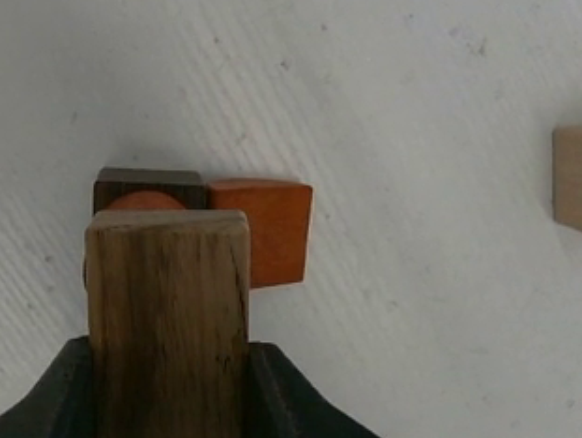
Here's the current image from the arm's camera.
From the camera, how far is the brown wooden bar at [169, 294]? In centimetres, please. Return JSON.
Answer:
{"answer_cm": 13.1}
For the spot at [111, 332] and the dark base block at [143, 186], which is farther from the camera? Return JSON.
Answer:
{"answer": "dark base block at [143, 186]"}
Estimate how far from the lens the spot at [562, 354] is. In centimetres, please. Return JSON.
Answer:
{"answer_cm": 25.1}
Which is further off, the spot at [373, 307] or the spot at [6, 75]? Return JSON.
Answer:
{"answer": "spot at [373, 307]"}
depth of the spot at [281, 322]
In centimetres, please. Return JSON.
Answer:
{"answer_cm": 23.2}
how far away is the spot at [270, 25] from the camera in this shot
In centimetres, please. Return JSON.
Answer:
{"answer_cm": 21.3}
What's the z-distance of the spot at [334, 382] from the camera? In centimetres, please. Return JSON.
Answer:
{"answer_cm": 23.9}
